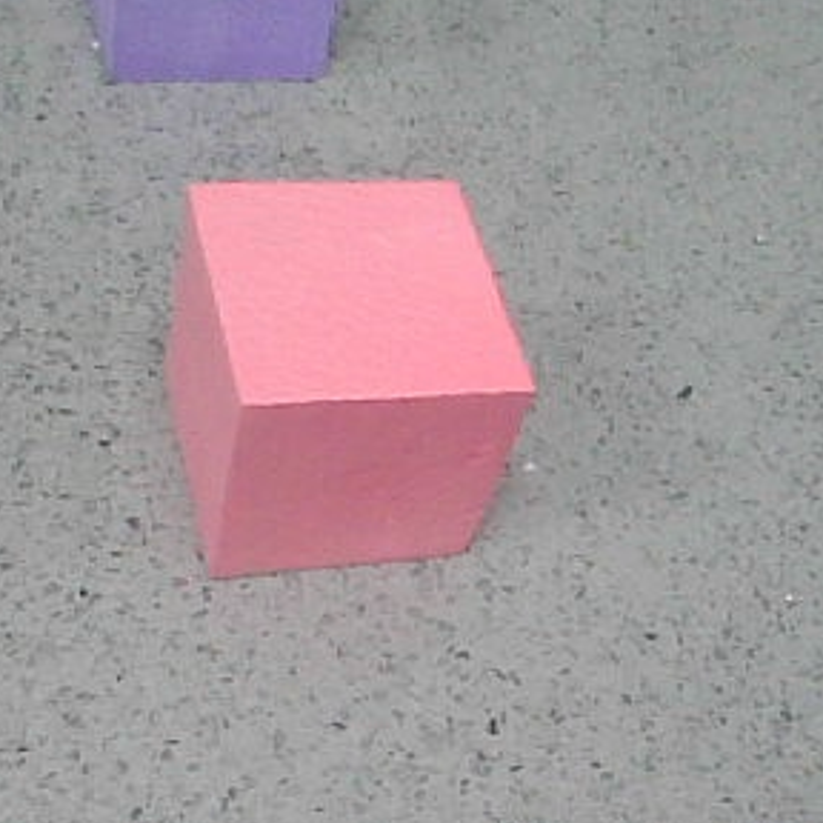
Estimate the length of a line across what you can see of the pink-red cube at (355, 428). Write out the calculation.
Physical span: about 8.1 cm
Edge pixels: (332, 182), (369, 563)
Span in pixels = sqrt((369 - 332)^2 + (563 - 182)^2) = 383 px
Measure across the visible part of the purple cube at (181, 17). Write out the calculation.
Physical span: about 6.5 cm
Edge pixels: (92, 17), (335, 17)
Span in pixels = 335 - 92 = 243 px
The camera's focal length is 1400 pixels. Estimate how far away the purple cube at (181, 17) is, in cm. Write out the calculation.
Depth = focal length * physical span / span in pixels = 1400 * 6.5 / 243 = 37.4 cm
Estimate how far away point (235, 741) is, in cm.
28.1
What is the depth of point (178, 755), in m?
0.277
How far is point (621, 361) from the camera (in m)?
0.364
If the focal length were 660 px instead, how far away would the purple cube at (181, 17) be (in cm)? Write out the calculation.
Depth = focal length * physical span / span in pixels = 660 * 6.5 / 243 = 17.7 cm
